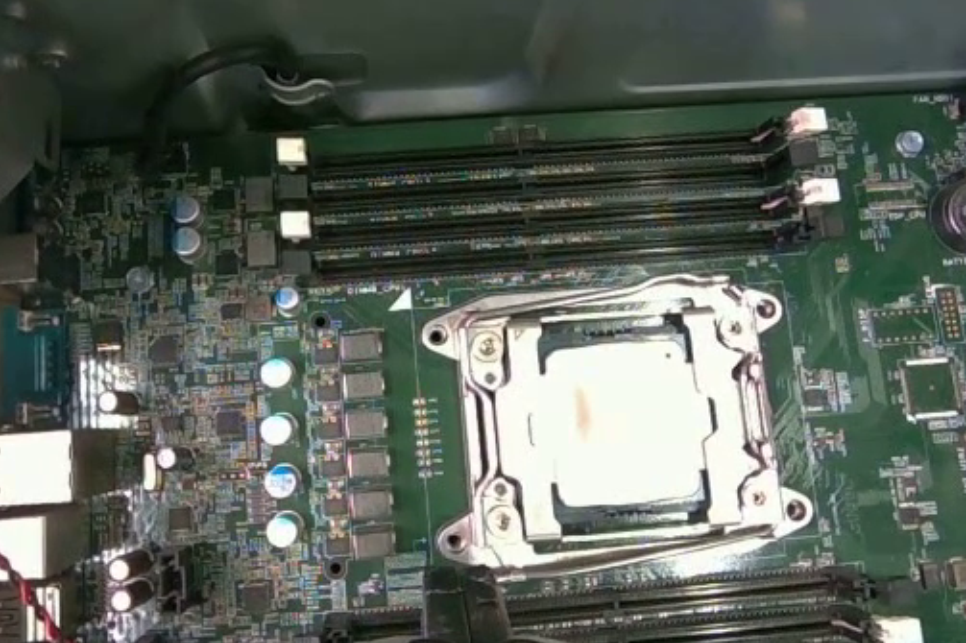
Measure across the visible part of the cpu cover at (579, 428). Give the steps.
Real size ≈ 8.4 cm
Opposite edges: (462, 441), (768, 408)
Size in pixels = √((768 - 462)² + (441 - 408)²) = 308 px
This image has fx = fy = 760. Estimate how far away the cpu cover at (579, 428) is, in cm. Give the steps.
Depth = focal length · real size / size in pixels = 760 · 8.4 / 308 = 20.7 cm
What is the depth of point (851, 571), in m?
0.20
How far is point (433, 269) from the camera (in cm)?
21.4
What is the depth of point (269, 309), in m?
0.21
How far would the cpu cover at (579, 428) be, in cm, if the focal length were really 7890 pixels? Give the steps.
Depth = focal length · real size / size in pixels = 7890 · 8.4 / 308 = 215.2 cm
